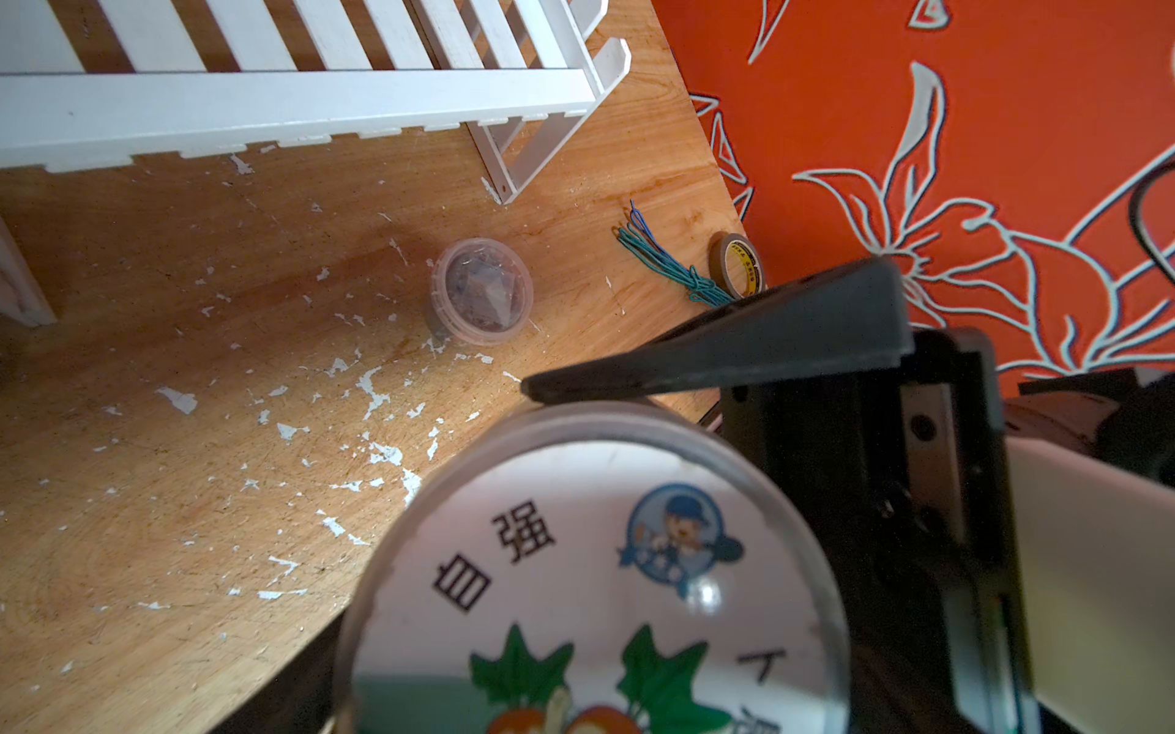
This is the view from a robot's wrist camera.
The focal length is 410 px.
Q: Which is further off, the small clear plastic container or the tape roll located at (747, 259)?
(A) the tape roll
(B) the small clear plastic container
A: A
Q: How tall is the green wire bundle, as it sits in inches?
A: 0.7 inches
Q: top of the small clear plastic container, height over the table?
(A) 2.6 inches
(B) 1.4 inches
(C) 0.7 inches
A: A
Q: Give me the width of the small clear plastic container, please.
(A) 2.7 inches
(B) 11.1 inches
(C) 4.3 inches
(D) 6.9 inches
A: A
